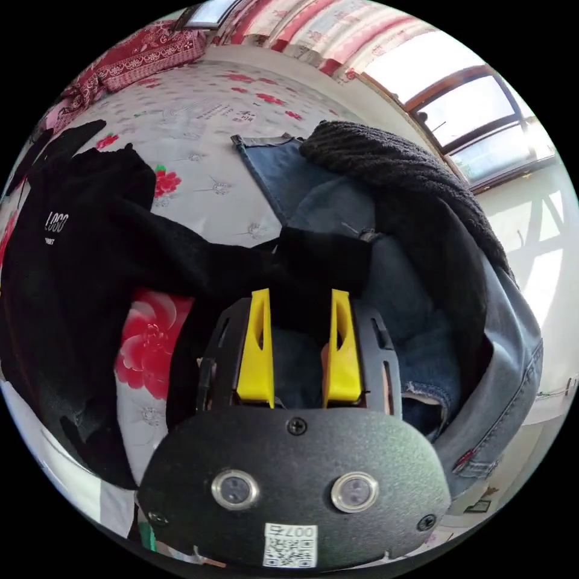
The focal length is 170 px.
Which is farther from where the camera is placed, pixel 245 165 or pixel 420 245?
pixel 245 165

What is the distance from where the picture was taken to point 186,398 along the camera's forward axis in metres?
0.167

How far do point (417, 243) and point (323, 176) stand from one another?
0.239 m

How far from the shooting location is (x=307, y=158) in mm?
319

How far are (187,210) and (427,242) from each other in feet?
1.194

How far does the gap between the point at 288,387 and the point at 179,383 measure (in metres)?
0.152

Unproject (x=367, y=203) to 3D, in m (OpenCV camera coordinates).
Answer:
(0.127, -0.153, 0.239)

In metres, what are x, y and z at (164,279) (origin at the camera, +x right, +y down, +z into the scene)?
(-0.169, -0.023, 0.190)

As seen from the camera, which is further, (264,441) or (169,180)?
(169,180)

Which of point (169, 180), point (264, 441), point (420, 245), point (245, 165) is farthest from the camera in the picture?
point (245, 165)

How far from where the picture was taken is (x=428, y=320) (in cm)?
15.9

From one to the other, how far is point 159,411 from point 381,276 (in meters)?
0.364

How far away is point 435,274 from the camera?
0.152 m

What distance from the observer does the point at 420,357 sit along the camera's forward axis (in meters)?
0.126

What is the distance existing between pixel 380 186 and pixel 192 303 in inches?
13.35

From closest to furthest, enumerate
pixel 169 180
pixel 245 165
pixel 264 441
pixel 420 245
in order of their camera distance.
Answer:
1. pixel 264 441
2. pixel 420 245
3. pixel 169 180
4. pixel 245 165

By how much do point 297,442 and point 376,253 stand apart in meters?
0.228

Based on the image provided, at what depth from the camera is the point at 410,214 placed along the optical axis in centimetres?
17.6

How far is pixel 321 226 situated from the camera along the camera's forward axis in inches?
10.22

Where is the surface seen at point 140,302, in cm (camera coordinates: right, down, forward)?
(-21.5, 0.9, 18.6)

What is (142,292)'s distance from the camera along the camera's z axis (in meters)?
0.190

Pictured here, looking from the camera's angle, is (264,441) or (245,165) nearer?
(264,441)

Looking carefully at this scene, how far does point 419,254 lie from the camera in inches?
6.66
